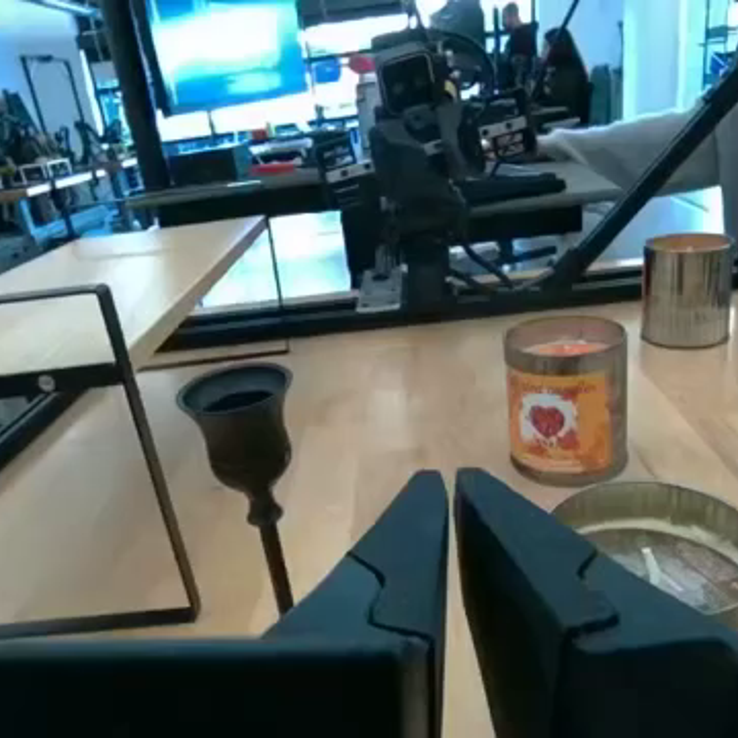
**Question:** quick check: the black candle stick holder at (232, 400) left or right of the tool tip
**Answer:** Left

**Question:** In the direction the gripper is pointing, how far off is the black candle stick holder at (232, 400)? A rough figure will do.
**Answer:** About 8 centimetres

